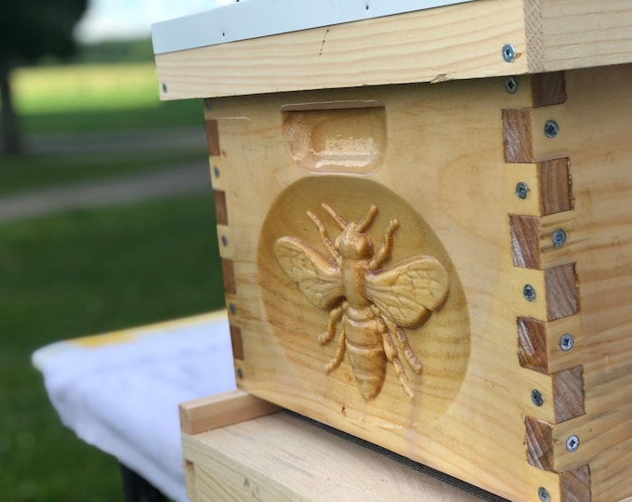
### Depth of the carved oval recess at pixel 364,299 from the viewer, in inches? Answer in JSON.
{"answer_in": 43.1}

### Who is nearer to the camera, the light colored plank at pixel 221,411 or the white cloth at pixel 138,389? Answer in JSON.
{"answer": "light colored plank"}

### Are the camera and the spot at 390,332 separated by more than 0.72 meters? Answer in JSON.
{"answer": true}

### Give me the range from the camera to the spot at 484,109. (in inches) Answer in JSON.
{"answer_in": 38.5}

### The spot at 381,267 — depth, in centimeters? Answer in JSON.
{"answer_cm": 108.0}

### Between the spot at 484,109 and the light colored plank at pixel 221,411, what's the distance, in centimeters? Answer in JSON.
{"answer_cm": 39.4}

